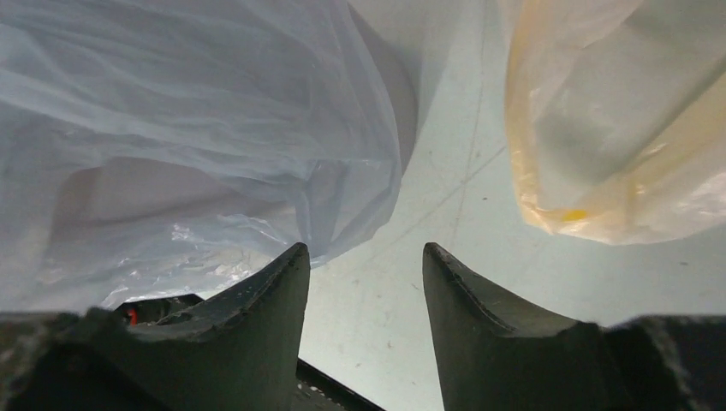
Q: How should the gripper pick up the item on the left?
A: Pinch a fold of the thin material gently and lift slowly so it doesn't tear or snag.
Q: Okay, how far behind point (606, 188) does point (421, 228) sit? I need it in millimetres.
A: 82
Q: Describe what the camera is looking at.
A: The view looks down on a pale, scuffed surface with two thin, translucent, bag-like items on it, a bluish-white one on the left and a cream-yellow one on the right. Two dark gripper fingers reach in from the bottom of the picture. Some dark items, one with a bit of red, show near the lower left.
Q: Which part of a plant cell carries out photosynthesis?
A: The chloroplast
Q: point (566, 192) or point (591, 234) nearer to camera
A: point (591, 234)
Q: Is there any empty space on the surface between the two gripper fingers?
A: Yes, the pale surface between the fingers is bare.
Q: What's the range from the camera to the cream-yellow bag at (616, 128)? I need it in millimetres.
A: 234
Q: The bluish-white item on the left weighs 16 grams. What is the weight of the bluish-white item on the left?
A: It weighs 16 grams.
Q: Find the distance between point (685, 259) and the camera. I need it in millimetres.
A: 218
